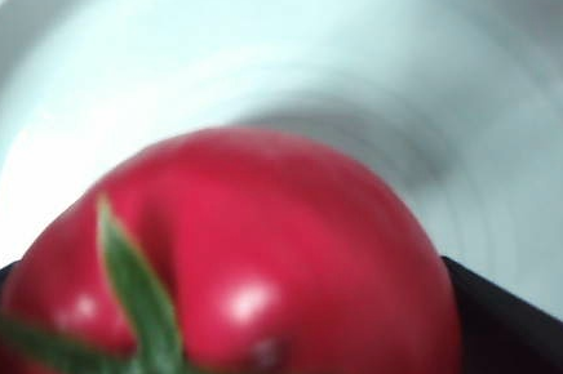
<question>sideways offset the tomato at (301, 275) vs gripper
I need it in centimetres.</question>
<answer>Right by 0.8cm</answer>
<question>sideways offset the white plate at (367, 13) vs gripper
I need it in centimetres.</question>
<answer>Right by 3.2cm</answer>
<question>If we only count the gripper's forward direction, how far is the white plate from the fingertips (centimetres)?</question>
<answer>Approx. 3.9cm</answer>
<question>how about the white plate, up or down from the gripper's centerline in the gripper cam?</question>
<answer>Up</answer>
